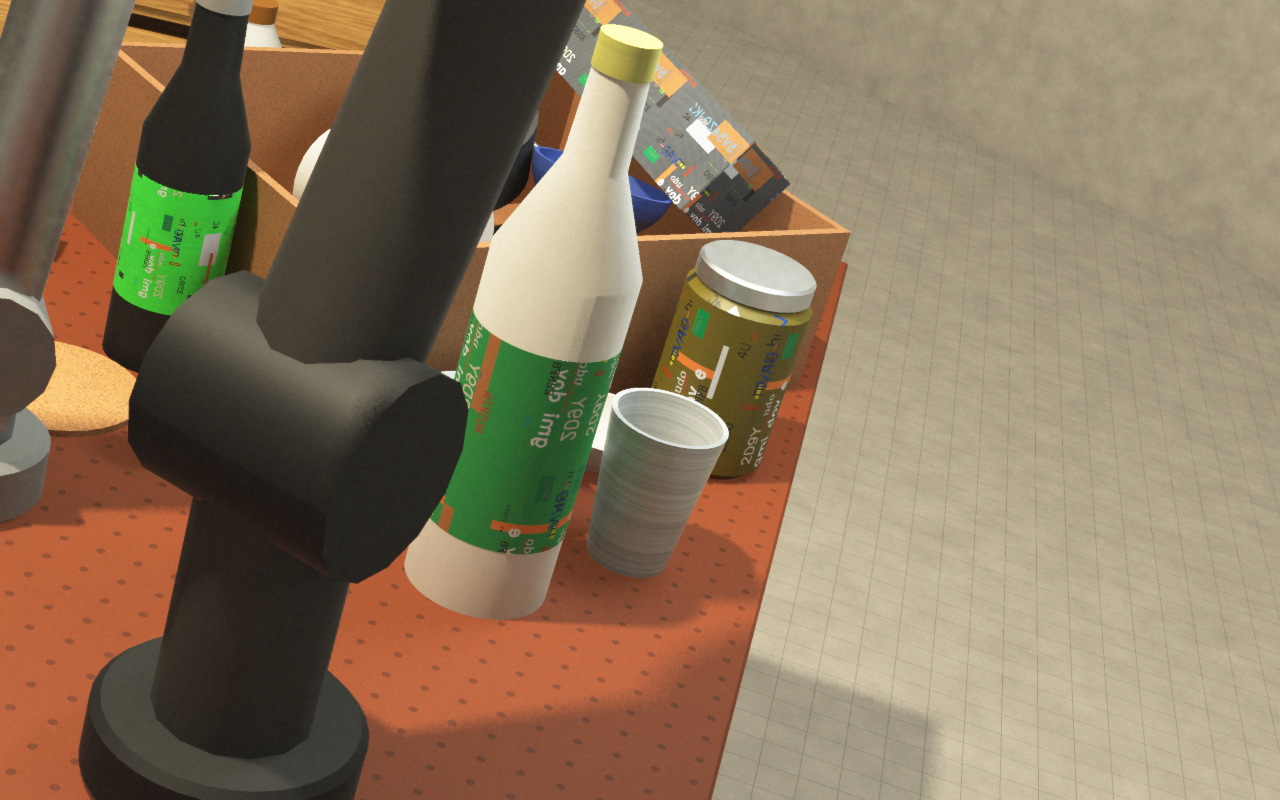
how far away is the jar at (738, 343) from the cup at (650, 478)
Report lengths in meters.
0.152 m.
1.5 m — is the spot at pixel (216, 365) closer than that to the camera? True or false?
True.
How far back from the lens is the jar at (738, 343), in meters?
1.187 m.
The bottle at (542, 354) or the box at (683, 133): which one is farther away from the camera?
The box.
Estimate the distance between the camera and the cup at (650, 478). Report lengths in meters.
1.066 m.
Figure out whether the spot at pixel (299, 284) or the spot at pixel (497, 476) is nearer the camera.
The spot at pixel (299, 284).
